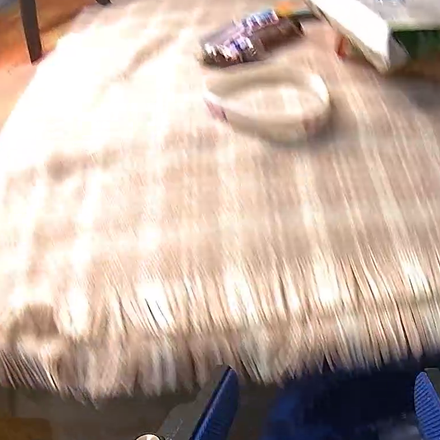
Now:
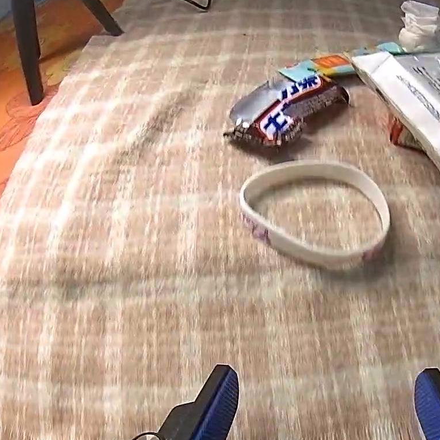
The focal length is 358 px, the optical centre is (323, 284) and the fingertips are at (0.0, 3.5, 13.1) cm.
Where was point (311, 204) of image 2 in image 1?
[264, 97]
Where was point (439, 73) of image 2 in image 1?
out of view
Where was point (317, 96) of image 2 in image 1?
[274, 27]
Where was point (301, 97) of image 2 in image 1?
[261, 28]
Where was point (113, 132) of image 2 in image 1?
[102, 67]
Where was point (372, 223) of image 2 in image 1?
[316, 107]
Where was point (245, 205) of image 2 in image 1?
[207, 95]
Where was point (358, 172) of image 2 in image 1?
[304, 71]
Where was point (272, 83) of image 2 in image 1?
[237, 22]
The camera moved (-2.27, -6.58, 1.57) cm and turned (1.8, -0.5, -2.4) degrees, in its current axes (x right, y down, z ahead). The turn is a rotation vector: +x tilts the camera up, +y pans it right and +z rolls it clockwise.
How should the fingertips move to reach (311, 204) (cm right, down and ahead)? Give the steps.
Same point in image 1: (264, 97)
Lens distortion: too large to triangulate
Estimated depth ≈ 17.8 cm
Right of the camera = (x - centre x) · depth / focal length = (311 - 323) · 17.8 / 358 = -0.6 cm
Down from the camera = (y - centre y) · depth / focal length = (204 - 284) · 17.8 / 358 = -4.0 cm
Offset = (right, down, depth) - fingertips = (-0.6, -4.0, 17.8) - (0.0, 3.5, 13.1) = (-0.6, -7.5, 4.7) cm
Would the fingertips close on that exact spot? no
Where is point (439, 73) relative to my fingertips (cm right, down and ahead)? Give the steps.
Same point in image 1: out of view, so can't triangulate
Estimated depth ≈ 17.3 cm
Right of the camera ≈ 6.7 cm
Down from the camera ≈ -12.2 cm
Offset = (right, down, depth) - fingertips = (6.7, -12.2, 17.3) - (0.0, 3.5, 13.1) = (6.7, -15.7, 4.2) cm
Would the fingertips close on that exact spot? no
